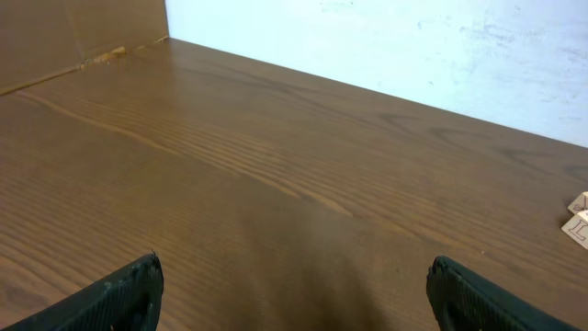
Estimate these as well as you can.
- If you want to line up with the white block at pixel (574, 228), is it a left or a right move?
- Confirmed: right.
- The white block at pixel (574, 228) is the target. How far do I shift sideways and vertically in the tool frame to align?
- It's 318 mm to the right and 139 mm down in the gripper's frame.
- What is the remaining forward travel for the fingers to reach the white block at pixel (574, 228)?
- About 201 mm along the axis.
